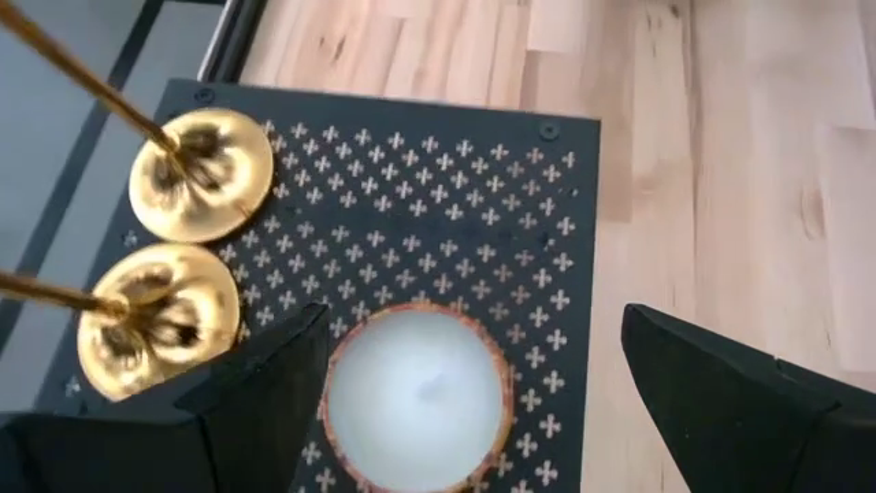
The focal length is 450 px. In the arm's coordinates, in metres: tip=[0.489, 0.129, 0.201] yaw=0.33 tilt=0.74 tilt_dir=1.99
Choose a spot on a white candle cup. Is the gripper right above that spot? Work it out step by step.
White candle cup: at (412, 397)
Spot straight below the gripper: (482, 352)
Gap right in the image ~ -0.022 m
Gap up in the image ~ -0.015 m
Image right, in the arm's axes = (cos(yaw), sin(yaw)) = (cos(0.33), sin(0.33)) = (0.946, 0.324)
Image up, in the arm's axes = (-sin(yaw), cos(yaw)) = (-0.324, 0.946)
Move = gap right * image right + gap up * image up = -0.022 * (0.946, 0.324) + (-0.015) * (-0.324, 0.946) = (-0.016, -0.021) m
New position = tip + move = (0.489, 0.129) + (-0.016, -0.021) = (0.473, 0.108) m
Distance to move = sqrt((-0.016)**2 + (-0.021)**2) = 0.026 m
Lined up (within 0.02 m)? 0.026 >= 0.02, so no
